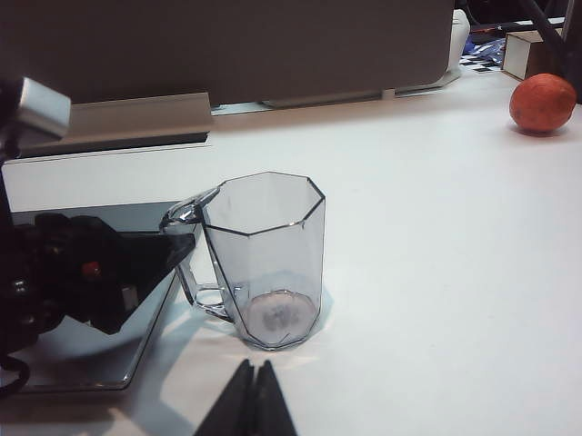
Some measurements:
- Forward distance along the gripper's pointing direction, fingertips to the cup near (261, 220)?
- That'd be 0.19 metres.
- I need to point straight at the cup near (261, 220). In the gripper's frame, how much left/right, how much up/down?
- Move 0.02 metres left and 0.08 metres down.
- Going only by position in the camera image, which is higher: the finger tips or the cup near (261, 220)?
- The cup near (261, 220) is higher in the camera image.
